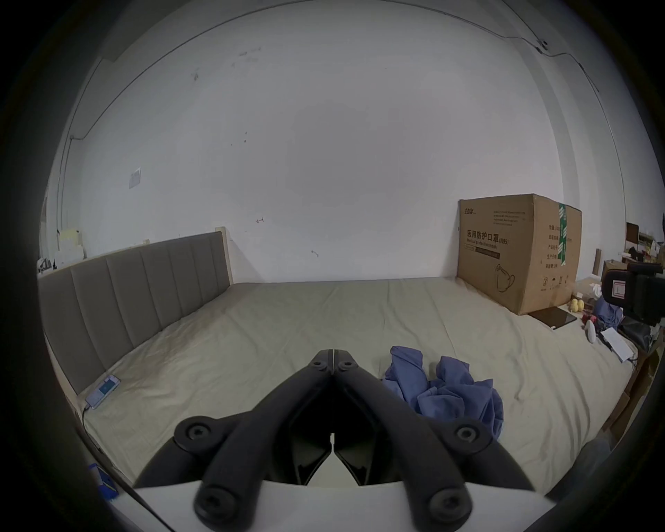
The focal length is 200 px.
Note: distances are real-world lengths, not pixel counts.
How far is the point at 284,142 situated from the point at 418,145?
32.28 inches

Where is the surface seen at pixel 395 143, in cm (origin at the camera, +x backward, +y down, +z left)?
(-98.8, -73.7, -37.1)

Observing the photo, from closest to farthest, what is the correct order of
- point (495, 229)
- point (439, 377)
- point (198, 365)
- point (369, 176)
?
point (439, 377), point (198, 365), point (495, 229), point (369, 176)

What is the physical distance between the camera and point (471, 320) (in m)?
0.60

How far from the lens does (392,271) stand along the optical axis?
1.17 metres

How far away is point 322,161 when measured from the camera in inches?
41.13

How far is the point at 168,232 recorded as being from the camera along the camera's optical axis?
1.18m

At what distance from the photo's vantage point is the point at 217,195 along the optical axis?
1.11 meters

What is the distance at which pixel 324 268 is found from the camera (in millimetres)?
1194

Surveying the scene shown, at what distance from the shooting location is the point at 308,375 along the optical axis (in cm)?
8.2

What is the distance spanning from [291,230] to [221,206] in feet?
1.70

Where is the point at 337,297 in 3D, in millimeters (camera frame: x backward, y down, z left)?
(-920, 145, -24)

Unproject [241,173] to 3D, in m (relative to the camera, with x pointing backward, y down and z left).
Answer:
(-1.075, -0.591, 0.580)

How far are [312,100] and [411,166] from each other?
0.75m

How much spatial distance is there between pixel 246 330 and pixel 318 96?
134.8 centimetres

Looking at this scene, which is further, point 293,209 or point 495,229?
point 293,209

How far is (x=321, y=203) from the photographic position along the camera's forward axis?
110.5 cm

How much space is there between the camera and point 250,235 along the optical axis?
1.17 meters

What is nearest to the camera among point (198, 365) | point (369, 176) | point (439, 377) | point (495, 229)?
point (439, 377)

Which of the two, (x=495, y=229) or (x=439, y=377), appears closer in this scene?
(x=439, y=377)

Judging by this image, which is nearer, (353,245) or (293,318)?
(293,318)

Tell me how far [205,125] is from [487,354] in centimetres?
196.0

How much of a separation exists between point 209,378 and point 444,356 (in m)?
0.58
